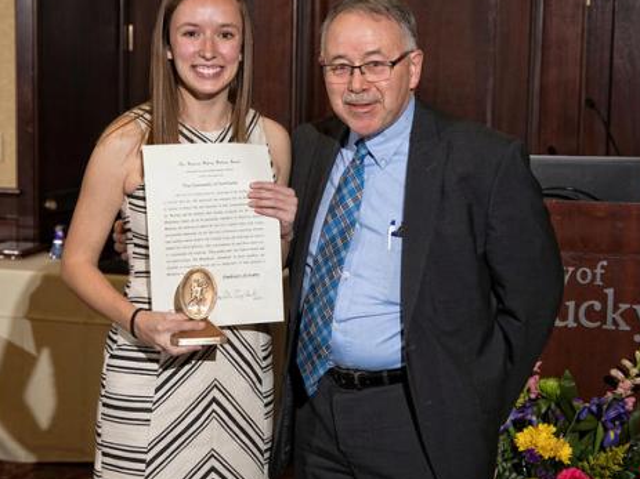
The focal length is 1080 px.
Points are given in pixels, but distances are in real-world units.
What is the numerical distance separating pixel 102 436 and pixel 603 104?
9.15 feet

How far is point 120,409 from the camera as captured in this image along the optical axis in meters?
2.14

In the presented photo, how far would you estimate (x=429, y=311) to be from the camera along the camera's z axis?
1943mm

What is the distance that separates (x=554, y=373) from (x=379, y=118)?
1291 mm

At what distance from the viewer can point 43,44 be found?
4587 mm

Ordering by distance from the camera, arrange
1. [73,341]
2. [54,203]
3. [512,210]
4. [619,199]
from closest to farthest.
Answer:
1. [512,210]
2. [619,199]
3. [73,341]
4. [54,203]

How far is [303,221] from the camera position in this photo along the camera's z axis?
2.15 m

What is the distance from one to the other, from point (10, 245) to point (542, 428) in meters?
2.59

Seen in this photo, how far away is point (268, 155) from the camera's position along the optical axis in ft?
6.98

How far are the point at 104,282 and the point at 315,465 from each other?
0.55m

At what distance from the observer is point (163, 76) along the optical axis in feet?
6.83

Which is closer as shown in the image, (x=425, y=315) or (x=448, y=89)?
(x=425, y=315)

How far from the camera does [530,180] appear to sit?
1966 mm

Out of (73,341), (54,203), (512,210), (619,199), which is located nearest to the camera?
(512,210)

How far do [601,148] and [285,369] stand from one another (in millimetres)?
2516

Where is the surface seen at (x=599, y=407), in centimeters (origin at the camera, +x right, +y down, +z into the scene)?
(72, 43, 281)

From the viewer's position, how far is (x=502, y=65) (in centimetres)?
423

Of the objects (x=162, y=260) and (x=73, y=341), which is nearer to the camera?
(x=162, y=260)

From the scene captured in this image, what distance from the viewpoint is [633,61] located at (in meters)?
4.28

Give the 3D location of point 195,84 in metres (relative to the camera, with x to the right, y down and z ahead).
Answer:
(-0.24, -0.29, 2.05)

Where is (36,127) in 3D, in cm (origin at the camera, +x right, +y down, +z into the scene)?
(-121, -48, 459)

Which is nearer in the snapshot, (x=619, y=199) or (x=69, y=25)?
(x=619, y=199)

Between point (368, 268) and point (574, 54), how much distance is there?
248cm
